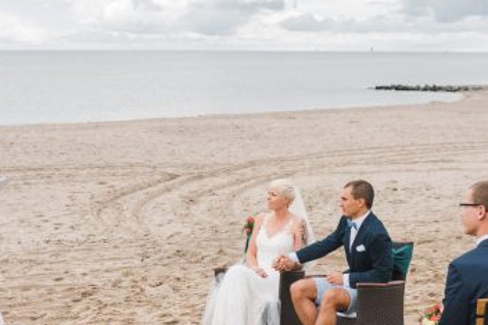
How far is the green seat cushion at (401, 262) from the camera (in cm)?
684.0
